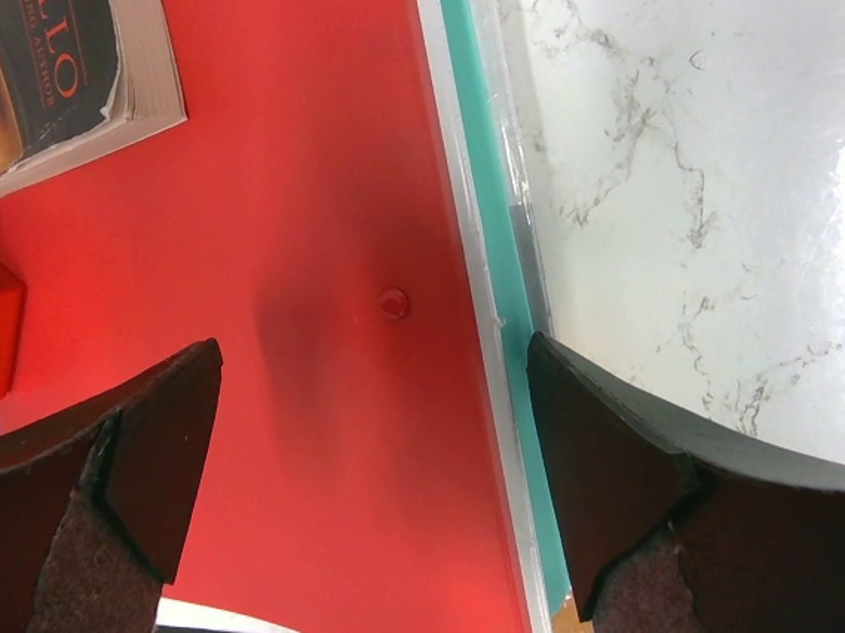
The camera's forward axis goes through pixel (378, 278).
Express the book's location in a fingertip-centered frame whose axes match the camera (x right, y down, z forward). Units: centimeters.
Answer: (-10.1, -8.4, 2.3)
